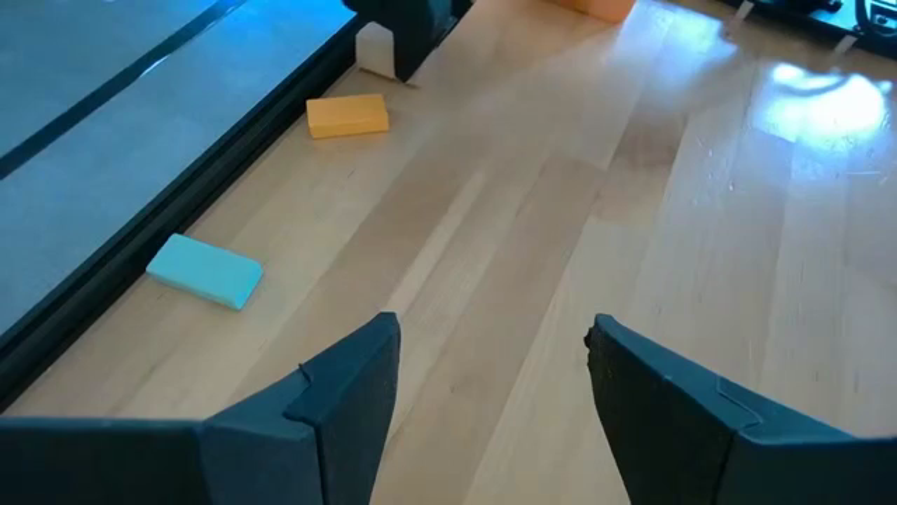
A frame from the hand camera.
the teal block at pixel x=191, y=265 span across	3 cm
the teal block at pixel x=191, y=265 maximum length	7 cm
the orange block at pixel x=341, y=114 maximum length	6 cm
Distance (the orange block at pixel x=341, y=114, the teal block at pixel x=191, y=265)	16 cm
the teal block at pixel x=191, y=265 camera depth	28 cm
